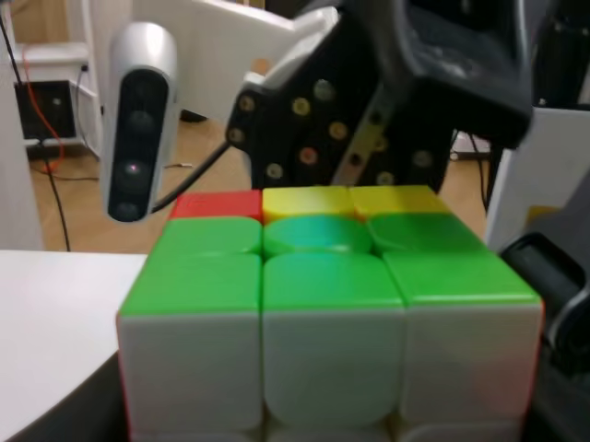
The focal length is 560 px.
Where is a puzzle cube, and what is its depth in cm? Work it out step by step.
Position in the image: (320, 232)
Endpoints: (264, 238), (367, 232)
Apparent size = sqrt((367 - 264)**2 + (238 - 232)**2) = 103 px
True size ~ 1.8 cm
Depth = focal length * true size / apparent size = 560 * 1.8 / 103 = 9.8 cm
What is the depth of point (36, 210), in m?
1.212
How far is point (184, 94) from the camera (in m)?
0.203
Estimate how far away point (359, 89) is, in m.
0.150
